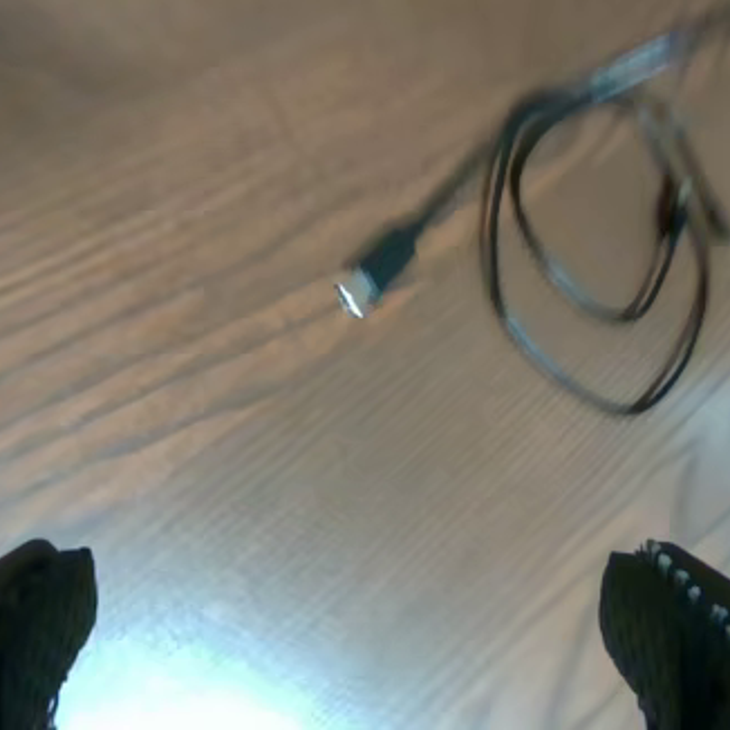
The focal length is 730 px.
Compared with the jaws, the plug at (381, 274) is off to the right.
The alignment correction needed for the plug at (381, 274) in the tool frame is 1.4 cm to the right and 5.3 cm down.
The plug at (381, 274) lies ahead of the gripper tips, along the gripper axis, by 24.1 cm.
